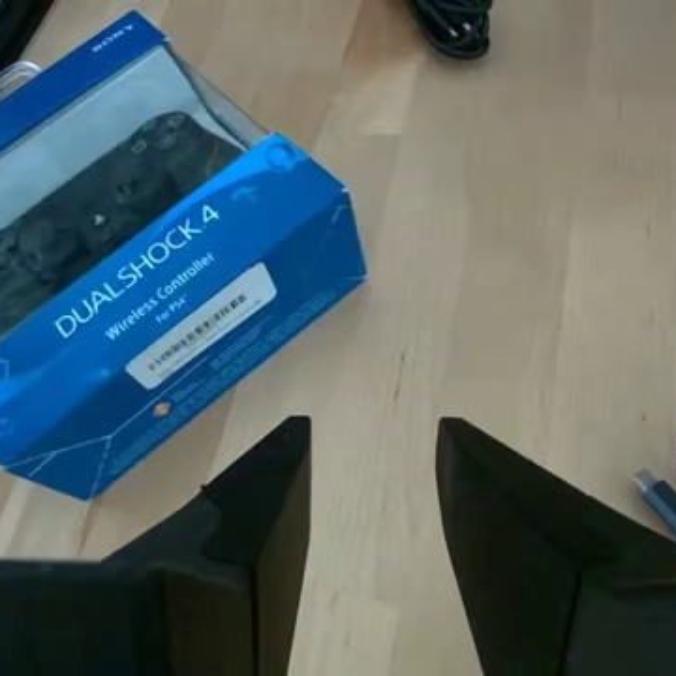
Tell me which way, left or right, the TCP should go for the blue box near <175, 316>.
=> Left, as far as I can tell.
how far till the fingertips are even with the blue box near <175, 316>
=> About 12.7 centimeters.
